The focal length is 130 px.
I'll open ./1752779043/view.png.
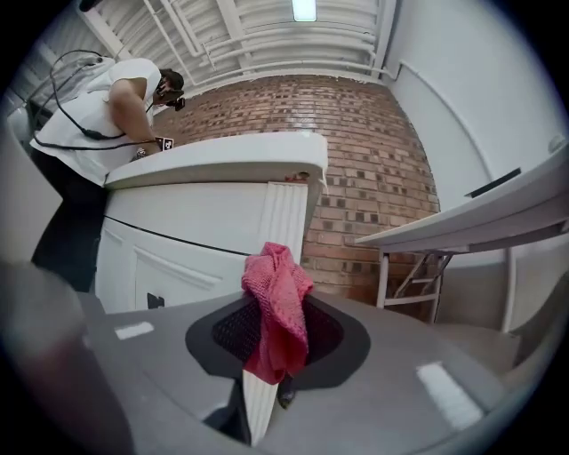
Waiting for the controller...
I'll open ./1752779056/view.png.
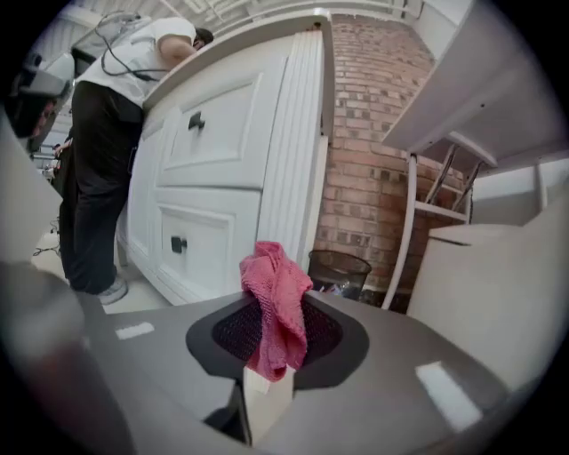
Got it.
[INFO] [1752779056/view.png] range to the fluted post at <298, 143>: 0.14 metres
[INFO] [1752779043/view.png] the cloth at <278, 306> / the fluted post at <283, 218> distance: 0.12 metres
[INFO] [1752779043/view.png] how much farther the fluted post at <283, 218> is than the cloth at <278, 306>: 0.10 metres
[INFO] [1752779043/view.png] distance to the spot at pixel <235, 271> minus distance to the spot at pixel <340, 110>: -0.65 metres
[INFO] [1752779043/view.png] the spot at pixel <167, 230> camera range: 0.21 metres
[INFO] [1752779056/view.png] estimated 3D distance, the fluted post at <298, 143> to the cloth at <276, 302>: 0.15 metres
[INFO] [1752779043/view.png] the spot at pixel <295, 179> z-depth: 0.17 metres
